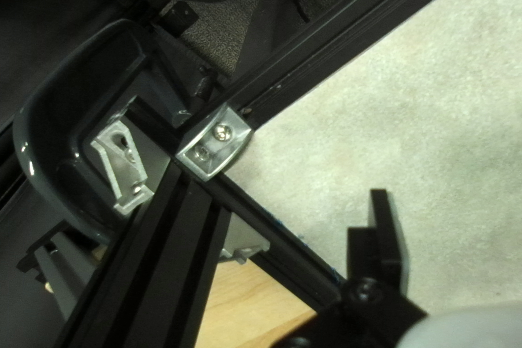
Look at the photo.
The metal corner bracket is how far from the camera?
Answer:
around 22.6 cm
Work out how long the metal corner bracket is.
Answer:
around 3.5 cm
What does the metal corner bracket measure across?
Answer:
around 2.0 cm
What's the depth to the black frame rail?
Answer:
around 20.2 cm
